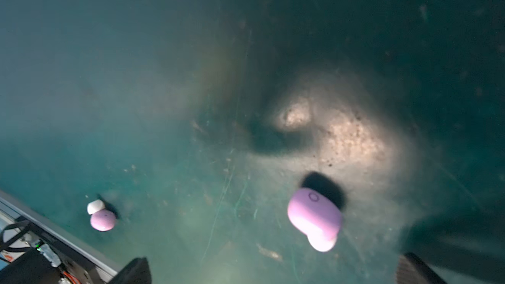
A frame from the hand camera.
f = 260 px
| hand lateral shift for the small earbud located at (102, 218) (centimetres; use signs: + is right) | -13 |
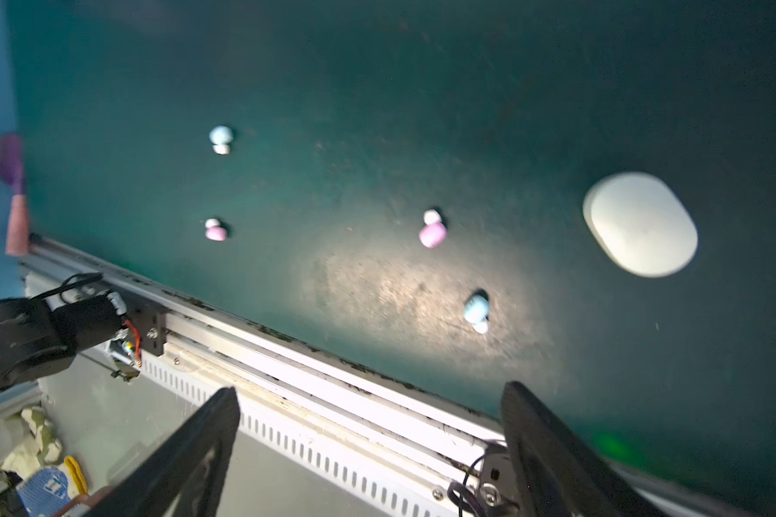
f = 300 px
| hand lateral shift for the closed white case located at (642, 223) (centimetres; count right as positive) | 16 |
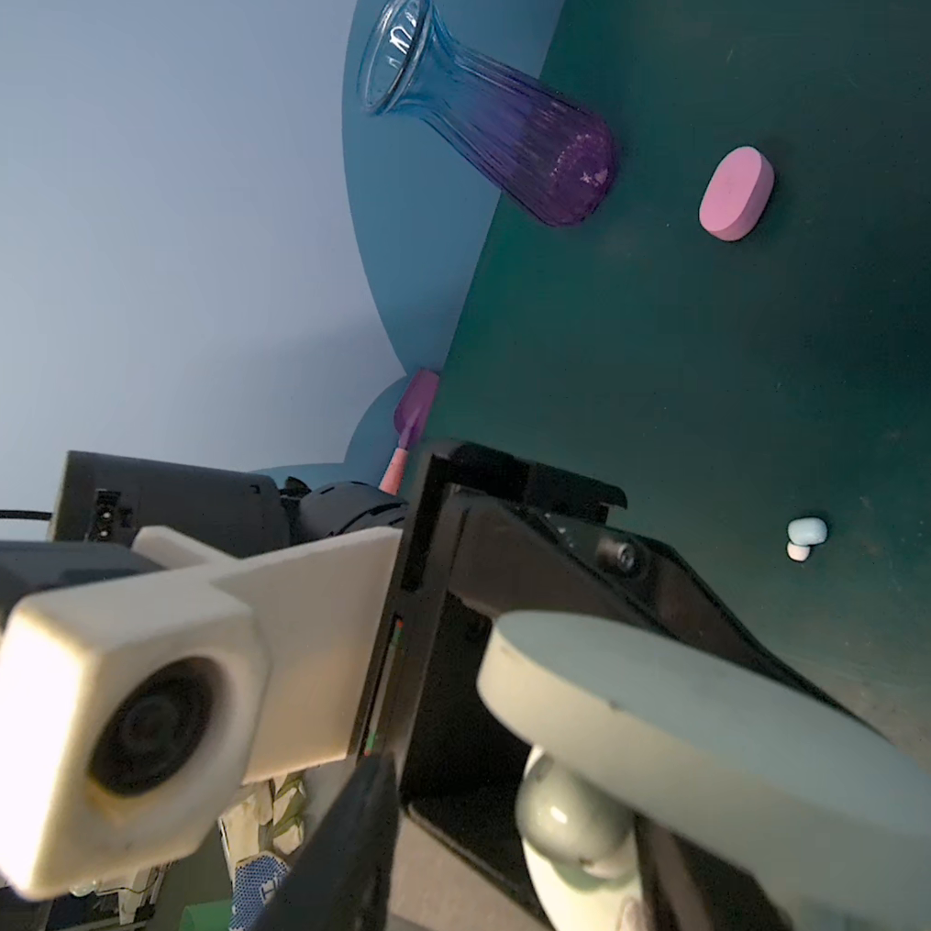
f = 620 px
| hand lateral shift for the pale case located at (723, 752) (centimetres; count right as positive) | 2 |
